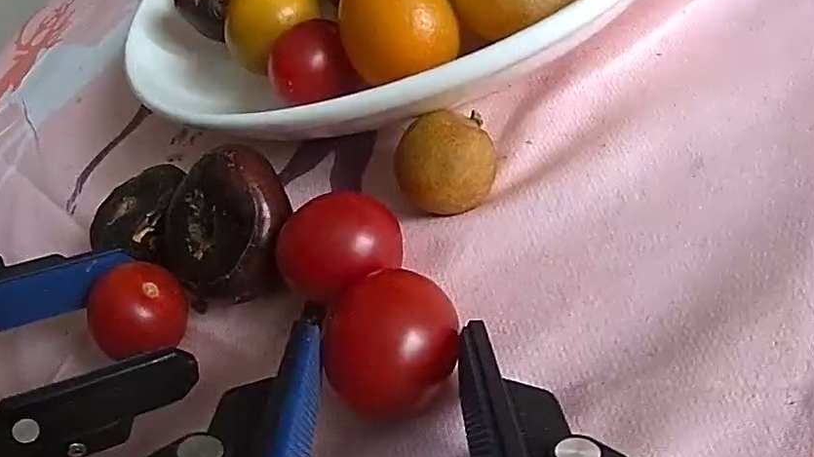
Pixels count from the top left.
With the gripper opened to 6 centimeters, will the red tomato @ <389, 334> fit between the fingers? Write 1 for yes and 0 for no.
Answer:
1
Hey, which is nearer the camera, the red tomato @ <389, 334> or the white oval plate? Answer in a sentence.
Answer:
From the camera's viewpoint, the closer of the red tomato @ <389, 334> and the white oval plate is the red tomato.
How far is the red tomato @ <389, 334> located from the white oval plate @ <183, 75>? Measure in centimetres. Answer in a sentence.
Answer:
The straight-line distance between the red tomato @ <389, 334> and the white oval plate @ <183, 75> is 15.7 centimeters.
